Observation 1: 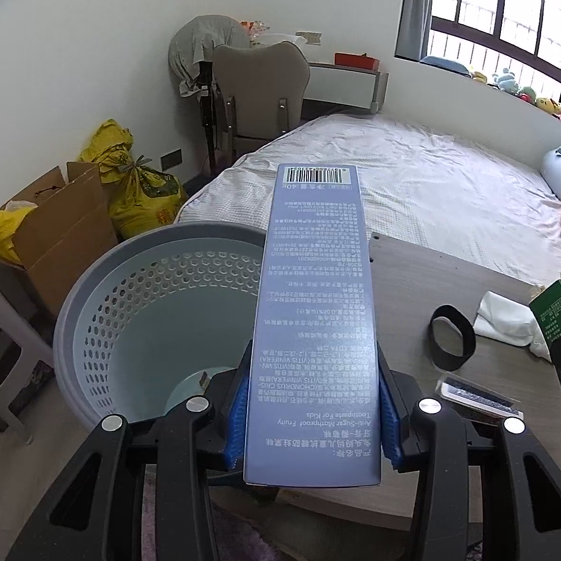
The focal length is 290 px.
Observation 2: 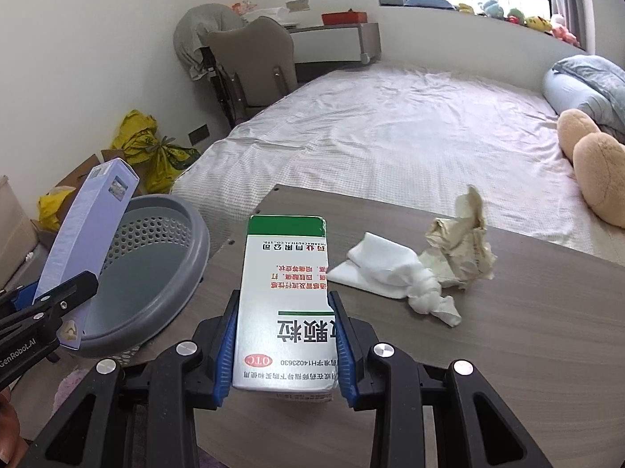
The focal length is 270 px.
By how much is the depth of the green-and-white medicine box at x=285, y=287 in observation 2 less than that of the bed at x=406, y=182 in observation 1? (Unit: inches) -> 24.8
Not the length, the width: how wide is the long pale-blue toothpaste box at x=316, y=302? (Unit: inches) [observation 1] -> 1.7
